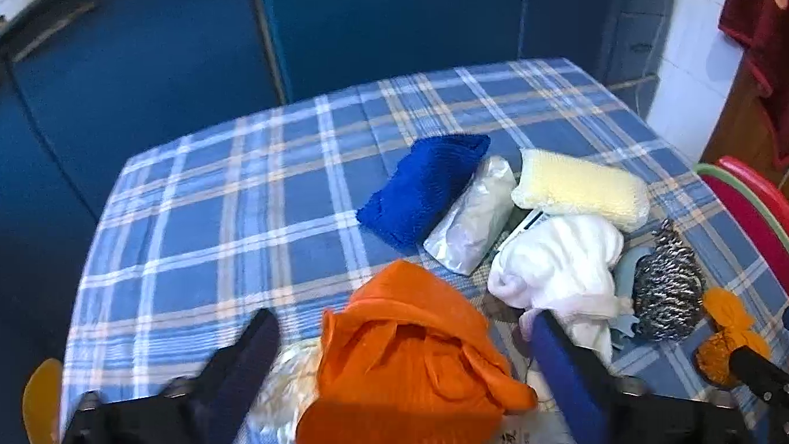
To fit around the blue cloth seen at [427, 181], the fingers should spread 0.038 m.
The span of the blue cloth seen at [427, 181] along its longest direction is 0.078 m.
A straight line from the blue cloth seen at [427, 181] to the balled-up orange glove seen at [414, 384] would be 0.110 m long.
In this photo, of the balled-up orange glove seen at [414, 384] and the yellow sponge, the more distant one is the yellow sponge.
